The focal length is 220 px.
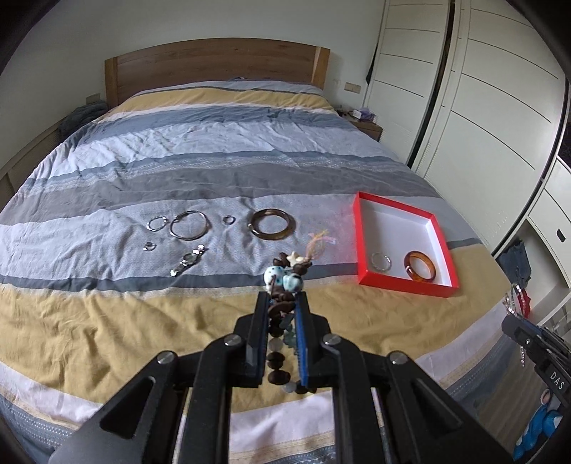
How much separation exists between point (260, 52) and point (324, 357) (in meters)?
1.899

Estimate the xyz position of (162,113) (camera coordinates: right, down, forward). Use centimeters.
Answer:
(-64.0, -67.4, 89.6)

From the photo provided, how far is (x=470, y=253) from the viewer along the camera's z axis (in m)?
0.411

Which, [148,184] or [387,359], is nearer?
[387,359]

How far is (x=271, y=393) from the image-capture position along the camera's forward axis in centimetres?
20.2

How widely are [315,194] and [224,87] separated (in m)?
1.204

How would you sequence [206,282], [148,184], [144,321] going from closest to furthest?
[144,321] → [206,282] → [148,184]

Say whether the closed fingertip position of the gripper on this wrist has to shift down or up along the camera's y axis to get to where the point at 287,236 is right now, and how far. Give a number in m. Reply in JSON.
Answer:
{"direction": "up", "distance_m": 0.041}

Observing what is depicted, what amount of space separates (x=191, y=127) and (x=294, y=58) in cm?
124.7

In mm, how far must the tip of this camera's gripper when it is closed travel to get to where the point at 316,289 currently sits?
189

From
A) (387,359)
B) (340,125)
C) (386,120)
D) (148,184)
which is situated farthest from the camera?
(386,120)

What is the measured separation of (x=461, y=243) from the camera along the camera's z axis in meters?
0.437

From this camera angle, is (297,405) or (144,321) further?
(144,321)

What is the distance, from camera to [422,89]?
1062 mm

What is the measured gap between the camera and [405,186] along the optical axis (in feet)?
1.944

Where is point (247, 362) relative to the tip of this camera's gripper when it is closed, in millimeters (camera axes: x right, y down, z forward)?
(-13, 10, -59)

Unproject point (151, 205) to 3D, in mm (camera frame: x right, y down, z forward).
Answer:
(-264, -70, 383)

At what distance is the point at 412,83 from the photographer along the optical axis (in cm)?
112.3

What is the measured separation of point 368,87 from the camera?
1621 mm

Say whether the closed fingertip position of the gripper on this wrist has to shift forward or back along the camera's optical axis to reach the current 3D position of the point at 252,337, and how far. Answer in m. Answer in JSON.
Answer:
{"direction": "back", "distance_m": 0.049}

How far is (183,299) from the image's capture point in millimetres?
267

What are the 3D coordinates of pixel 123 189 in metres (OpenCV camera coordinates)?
(-0.384, -0.122, 0.417)

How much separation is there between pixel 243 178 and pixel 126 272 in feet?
1.072

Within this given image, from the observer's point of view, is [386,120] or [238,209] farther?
[386,120]

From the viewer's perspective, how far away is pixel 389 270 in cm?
35.6

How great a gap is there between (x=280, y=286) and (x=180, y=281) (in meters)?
0.226

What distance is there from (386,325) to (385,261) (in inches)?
5.15
